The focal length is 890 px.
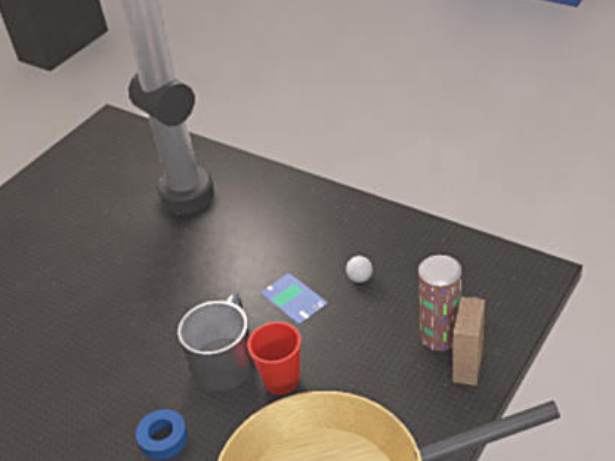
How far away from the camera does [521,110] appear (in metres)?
2.719

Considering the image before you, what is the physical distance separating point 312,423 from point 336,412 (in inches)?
1.29

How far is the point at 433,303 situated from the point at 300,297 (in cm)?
23.3

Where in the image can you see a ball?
(359,269)

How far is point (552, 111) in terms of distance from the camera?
8.851 ft

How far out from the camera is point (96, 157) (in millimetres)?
1568

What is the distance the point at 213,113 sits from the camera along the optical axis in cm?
287.3

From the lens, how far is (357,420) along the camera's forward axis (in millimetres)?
1086

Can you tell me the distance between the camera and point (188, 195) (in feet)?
4.628

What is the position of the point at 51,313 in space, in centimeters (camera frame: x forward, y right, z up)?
(130.2, -37.0, -12.1)

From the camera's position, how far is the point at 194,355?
44.33 inches

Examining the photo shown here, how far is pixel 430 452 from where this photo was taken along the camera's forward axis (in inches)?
39.82

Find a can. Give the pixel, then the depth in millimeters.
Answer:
(439, 300), 1103 millimeters

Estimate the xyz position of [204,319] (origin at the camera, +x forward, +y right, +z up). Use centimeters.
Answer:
(119.4, -13.7, -12.0)
